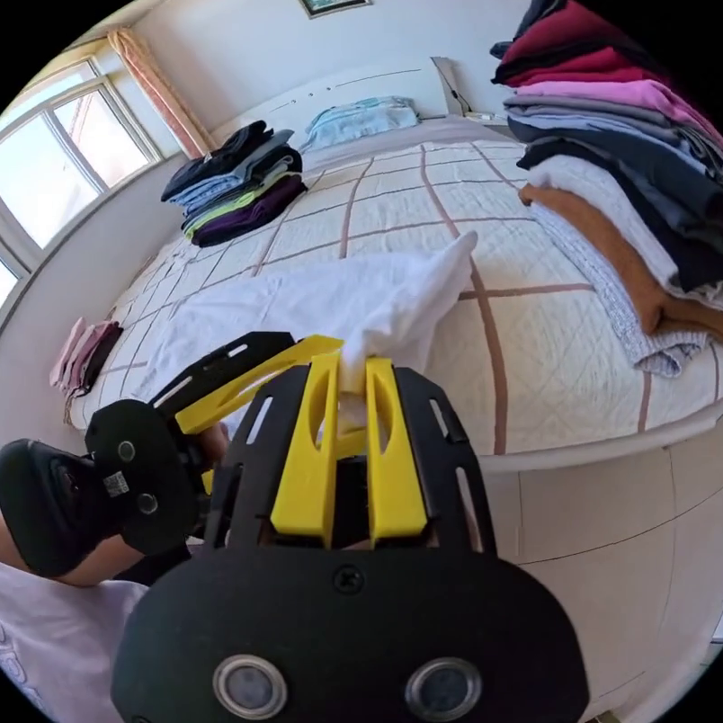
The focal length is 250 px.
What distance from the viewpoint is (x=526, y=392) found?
0.20 metres

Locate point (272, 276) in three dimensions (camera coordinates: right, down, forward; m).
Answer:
(-0.143, -0.141, 0.388)

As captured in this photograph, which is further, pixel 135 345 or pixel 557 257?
pixel 135 345

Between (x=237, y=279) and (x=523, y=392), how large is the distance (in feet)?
1.61

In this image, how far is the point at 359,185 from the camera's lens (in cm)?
56.8

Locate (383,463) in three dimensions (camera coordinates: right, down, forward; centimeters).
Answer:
(0.7, 3.0, 7.1)

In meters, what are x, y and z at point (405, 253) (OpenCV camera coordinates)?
(0.059, -0.147, 0.326)

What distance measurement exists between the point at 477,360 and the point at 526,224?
0.28 m

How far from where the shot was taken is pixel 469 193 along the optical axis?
40.6 cm

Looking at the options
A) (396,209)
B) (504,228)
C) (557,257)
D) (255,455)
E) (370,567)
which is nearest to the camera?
(370,567)

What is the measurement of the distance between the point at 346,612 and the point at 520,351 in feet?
0.80

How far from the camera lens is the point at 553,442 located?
0.654 ft

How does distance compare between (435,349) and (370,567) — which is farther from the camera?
(435,349)

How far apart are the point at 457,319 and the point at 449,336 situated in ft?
0.07

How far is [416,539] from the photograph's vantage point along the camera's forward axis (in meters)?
0.06

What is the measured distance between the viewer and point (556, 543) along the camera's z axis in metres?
0.45

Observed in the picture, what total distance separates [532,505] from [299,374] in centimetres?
77.8

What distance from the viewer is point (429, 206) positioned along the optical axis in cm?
40.7

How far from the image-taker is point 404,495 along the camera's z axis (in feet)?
0.21

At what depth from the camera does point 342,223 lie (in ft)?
1.47

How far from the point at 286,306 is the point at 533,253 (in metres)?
0.34

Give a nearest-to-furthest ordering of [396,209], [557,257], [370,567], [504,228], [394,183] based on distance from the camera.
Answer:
[370,567], [557,257], [504,228], [396,209], [394,183]
